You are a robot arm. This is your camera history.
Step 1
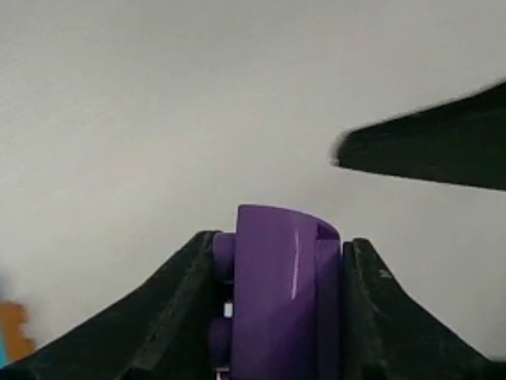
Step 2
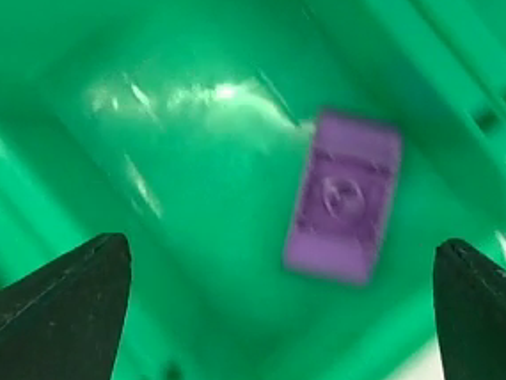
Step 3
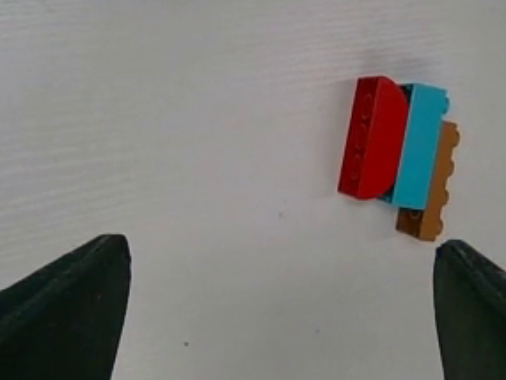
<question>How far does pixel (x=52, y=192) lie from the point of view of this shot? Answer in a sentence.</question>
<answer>The distance from the camera to pixel (x=52, y=192) comes out to 13.5 in.</answer>
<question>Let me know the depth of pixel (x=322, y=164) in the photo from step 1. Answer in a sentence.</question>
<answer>Pixel (x=322, y=164) in the photo from step 1 is at a depth of 18.0 in.</answer>
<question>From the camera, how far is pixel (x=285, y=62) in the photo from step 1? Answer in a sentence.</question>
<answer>The estimated depth of pixel (x=285, y=62) in the photo from step 1 from the camera is 17.6 in.</answer>
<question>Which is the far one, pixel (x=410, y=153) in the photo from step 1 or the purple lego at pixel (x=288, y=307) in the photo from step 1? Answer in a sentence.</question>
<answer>When pixel (x=410, y=153) in the photo from step 1 and the purple lego at pixel (x=288, y=307) in the photo from step 1 are compared by camera distance, the farther is pixel (x=410, y=153) in the photo from step 1.</answer>
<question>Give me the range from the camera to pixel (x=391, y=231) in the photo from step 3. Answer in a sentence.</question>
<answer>The distance from the camera to pixel (x=391, y=231) in the photo from step 3 is 15.1 in.</answer>
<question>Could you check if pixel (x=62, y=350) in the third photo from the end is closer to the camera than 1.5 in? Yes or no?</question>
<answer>no</answer>
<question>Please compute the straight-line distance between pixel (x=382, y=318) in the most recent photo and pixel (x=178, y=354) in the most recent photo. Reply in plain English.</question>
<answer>Straight-line distance, pixel (x=382, y=318) in the most recent photo to pixel (x=178, y=354) in the most recent photo: 4.5 in.</answer>
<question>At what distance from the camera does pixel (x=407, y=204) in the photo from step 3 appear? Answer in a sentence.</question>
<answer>The range from the camera to pixel (x=407, y=204) in the photo from step 3 is 13.8 in.</answer>
